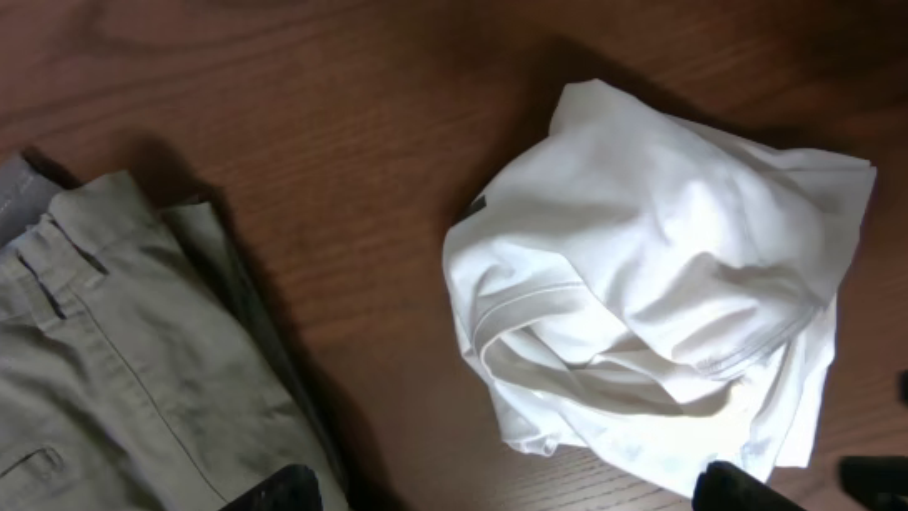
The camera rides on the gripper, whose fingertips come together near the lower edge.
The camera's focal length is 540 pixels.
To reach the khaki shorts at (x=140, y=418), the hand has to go left.
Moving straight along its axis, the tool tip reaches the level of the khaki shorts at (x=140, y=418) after 14.9 centimeters.
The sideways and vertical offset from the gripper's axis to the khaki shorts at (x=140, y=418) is 18.8 centimeters to the left and 10.4 centimeters down.
